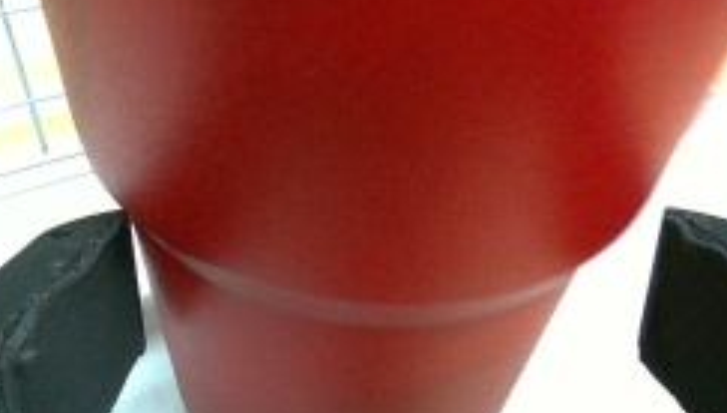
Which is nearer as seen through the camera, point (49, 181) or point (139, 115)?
point (139, 115)

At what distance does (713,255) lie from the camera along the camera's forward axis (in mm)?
87

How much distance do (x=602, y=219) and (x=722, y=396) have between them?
3.2 centimetres

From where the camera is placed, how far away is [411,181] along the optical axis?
0.062 m

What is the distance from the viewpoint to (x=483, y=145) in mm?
60

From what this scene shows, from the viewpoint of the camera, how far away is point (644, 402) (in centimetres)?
15.0

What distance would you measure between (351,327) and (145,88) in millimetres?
36

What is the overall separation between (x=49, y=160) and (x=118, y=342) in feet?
0.414

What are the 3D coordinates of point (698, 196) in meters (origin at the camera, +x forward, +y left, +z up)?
(0.214, -0.109, 0.003)

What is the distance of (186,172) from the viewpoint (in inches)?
2.66

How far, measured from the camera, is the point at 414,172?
6.2cm

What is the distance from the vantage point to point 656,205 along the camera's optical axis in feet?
0.683

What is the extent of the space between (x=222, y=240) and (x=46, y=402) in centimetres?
2.7

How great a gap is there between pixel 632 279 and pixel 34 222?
16.6cm

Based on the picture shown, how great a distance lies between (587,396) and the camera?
0.148 m

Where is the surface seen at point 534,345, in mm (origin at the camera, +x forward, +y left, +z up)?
(105, -28, -23)

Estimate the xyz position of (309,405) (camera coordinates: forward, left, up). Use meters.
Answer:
(0.093, 0.008, -0.029)

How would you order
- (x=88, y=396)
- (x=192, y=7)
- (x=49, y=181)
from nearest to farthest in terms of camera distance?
(x=192, y=7) < (x=88, y=396) < (x=49, y=181)

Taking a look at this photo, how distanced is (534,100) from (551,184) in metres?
0.011

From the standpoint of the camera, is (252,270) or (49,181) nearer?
(252,270)

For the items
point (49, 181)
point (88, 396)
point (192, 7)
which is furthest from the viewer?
point (49, 181)

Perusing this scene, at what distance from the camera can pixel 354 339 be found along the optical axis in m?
0.080

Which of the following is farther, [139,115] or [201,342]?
[201,342]
